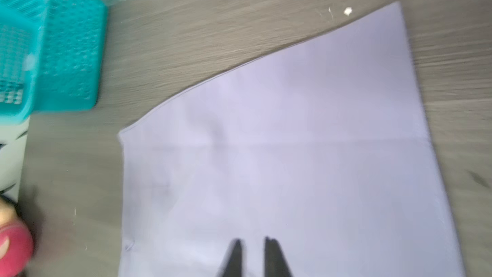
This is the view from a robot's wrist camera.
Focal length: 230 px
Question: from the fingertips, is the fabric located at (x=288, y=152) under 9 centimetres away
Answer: no

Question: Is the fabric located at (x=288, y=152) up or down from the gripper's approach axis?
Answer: down

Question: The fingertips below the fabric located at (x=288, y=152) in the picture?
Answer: yes

